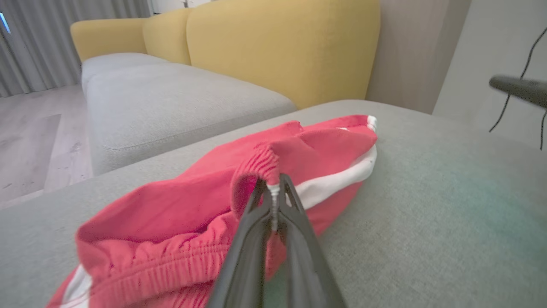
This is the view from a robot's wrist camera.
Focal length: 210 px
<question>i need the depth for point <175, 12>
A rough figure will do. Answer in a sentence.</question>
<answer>Relative to the camera, point <175, 12> sits at a depth of 1.38 metres.</answer>
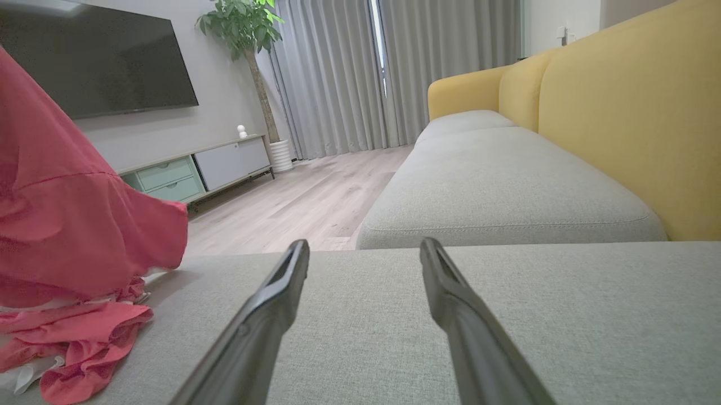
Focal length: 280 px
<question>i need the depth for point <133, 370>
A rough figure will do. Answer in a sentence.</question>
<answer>Relative to the camera, point <133, 370> sits at a depth of 0.27 metres.</answer>
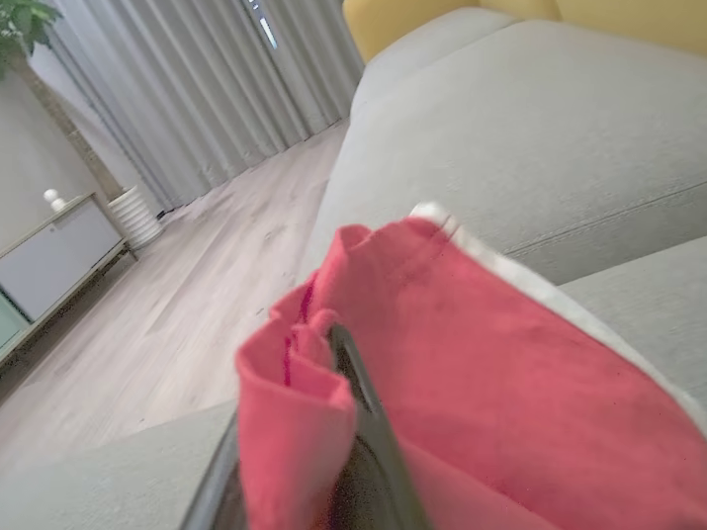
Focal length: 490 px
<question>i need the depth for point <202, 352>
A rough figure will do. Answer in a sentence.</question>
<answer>Relative to the camera, point <202, 352> sits at a depth of 1.39 metres.</answer>
